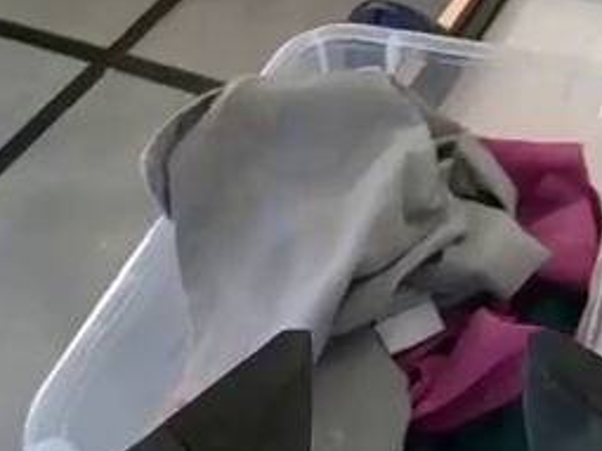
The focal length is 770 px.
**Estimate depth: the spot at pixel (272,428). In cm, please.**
The camera is 7.4 cm from the spot at pixel (272,428).

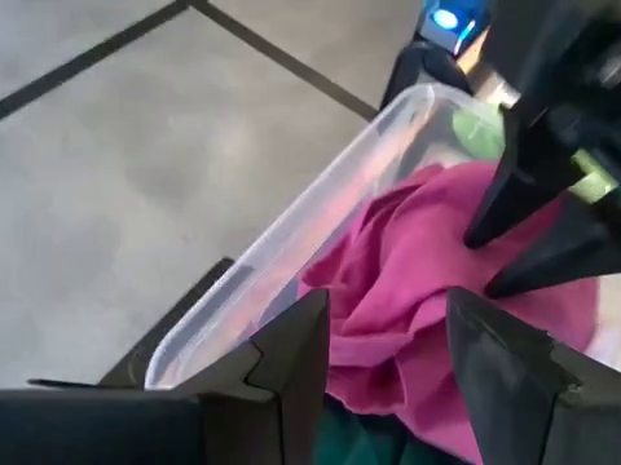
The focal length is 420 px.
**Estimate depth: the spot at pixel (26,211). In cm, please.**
The camera is 138.3 cm from the spot at pixel (26,211).

